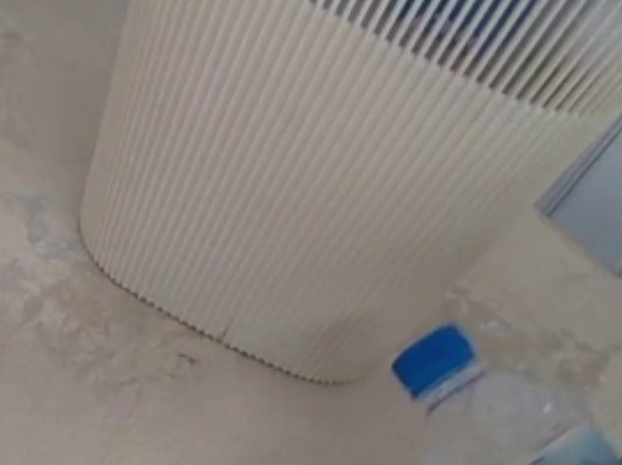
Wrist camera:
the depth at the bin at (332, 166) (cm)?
Maybe 40.3 cm.
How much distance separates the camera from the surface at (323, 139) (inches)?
15.5 in.
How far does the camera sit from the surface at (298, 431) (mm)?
About 470 mm from the camera.
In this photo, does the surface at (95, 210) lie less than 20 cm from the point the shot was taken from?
nope
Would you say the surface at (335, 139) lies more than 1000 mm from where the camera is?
nope
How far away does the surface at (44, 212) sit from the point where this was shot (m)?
0.507 m from the camera.
